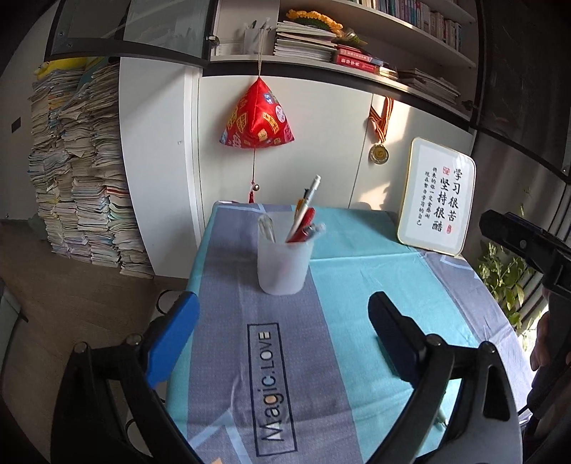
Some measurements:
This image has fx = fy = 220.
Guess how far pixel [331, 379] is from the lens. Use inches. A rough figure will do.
8 in.
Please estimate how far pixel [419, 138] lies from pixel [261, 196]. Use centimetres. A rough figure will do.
51 cm.
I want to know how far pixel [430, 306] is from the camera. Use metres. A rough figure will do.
0.29 m.
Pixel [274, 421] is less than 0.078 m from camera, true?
No.
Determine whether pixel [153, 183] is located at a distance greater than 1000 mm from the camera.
No.
